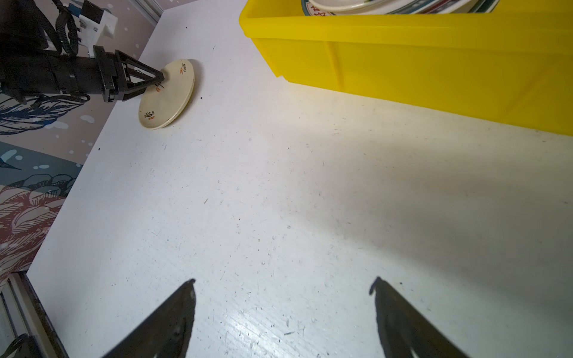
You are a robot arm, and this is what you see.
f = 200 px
Within the frame, could more equal-width items be lined up side by side to the right of the yellow bin located at column 488, row 66 than to its left?
1: yes
2: no
2
If a grasp were aimed at the exact centre of this view, on which side of the yellow bin located at column 488, row 66 would the gripper close, left or right?
1: left
2: right
1
